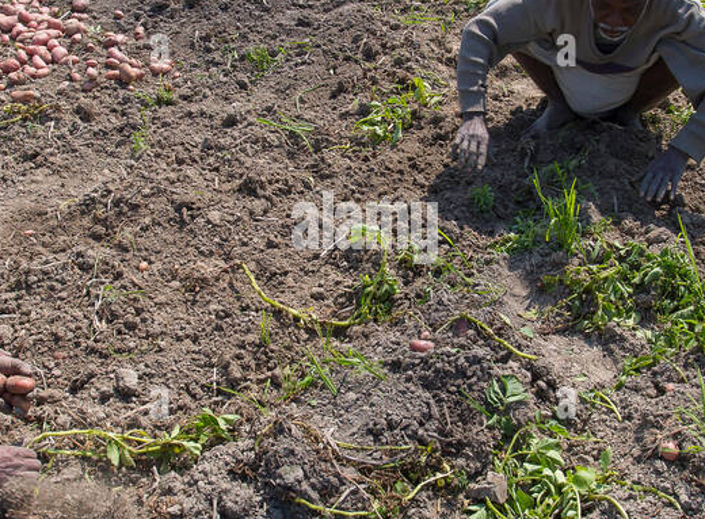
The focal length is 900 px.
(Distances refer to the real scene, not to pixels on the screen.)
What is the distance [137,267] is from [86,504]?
3.92ft

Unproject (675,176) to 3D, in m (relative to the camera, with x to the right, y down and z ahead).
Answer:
(1.40, -0.35, 3.87)

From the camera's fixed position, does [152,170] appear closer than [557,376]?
No

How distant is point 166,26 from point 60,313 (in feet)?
7.43

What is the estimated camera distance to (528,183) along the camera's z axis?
4.09 meters

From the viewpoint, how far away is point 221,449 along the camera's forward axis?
10.3ft

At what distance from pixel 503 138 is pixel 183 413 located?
2102mm

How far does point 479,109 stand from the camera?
4000mm

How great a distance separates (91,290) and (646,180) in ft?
7.94

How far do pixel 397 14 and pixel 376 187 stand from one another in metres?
1.51

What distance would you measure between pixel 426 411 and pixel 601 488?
0.65 m

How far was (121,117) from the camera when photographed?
4707 millimetres

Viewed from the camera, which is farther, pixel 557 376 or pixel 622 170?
pixel 622 170

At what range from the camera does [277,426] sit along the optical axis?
315cm

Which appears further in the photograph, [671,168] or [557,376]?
[671,168]

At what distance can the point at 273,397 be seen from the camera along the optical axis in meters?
3.32

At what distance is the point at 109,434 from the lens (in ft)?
10.3

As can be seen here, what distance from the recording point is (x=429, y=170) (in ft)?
13.8

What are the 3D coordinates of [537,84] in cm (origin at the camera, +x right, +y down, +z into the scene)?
(90, -84, 435)

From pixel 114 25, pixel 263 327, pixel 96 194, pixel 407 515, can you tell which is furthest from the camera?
pixel 114 25

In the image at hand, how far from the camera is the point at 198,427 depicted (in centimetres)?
319

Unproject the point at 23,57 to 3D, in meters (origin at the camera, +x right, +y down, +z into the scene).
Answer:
(-1.84, -1.13, 5.09)

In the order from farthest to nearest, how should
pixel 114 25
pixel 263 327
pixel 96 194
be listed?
pixel 114 25 → pixel 96 194 → pixel 263 327
